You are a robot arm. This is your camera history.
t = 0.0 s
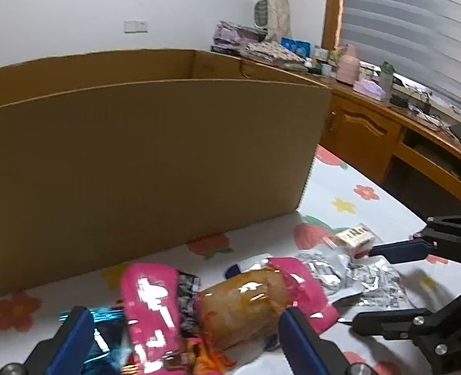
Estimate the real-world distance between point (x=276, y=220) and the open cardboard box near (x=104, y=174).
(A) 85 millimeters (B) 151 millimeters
(B) 151 millimeters
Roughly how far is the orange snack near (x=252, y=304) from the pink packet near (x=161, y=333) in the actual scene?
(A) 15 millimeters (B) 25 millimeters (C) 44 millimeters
(C) 44 millimeters
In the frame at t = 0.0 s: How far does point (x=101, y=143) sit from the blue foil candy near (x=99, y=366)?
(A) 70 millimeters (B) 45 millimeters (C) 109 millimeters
(C) 109 millimeters
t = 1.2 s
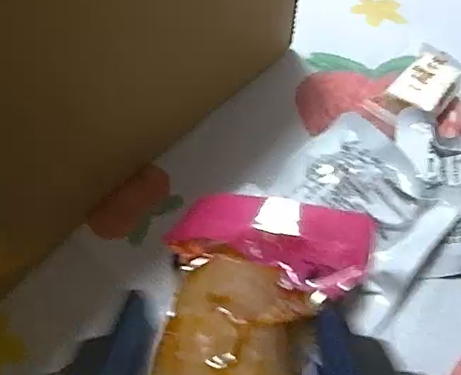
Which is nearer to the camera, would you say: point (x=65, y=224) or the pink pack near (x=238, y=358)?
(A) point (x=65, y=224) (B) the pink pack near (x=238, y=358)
(B) the pink pack near (x=238, y=358)
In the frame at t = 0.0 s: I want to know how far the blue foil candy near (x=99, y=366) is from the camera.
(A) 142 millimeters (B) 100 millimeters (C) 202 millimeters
(B) 100 millimeters
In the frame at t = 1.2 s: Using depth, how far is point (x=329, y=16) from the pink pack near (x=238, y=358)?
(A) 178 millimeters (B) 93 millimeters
(A) 178 millimeters
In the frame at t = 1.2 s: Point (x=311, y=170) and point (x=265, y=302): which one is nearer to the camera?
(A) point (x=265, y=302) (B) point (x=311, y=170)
(A) point (x=265, y=302)
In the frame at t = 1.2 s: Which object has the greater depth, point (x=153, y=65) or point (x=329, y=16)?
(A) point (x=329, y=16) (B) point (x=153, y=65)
(A) point (x=329, y=16)
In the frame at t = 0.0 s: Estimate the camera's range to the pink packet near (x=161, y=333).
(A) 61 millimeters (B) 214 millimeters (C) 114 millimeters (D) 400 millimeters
(C) 114 millimeters
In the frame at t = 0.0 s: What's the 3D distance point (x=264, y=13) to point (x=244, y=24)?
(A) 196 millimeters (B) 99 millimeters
(A) 196 millimeters
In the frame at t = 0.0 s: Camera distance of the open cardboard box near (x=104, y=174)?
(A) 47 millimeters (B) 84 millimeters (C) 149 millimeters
(C) 149 millimeters
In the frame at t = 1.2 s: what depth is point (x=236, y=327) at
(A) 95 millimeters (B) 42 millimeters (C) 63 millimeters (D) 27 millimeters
(A) 95 millimeters
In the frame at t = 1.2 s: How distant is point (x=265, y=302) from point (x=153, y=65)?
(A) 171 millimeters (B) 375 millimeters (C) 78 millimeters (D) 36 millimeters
(C) 78 millimeters
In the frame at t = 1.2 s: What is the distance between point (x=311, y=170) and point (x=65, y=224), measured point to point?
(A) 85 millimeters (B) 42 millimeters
(A) 85 millimeters
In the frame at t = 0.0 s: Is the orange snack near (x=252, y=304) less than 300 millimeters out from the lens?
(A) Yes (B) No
(A) Yes
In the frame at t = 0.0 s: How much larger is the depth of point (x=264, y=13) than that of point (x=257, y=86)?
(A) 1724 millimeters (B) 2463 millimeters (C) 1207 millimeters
(A) 1724 millimeters
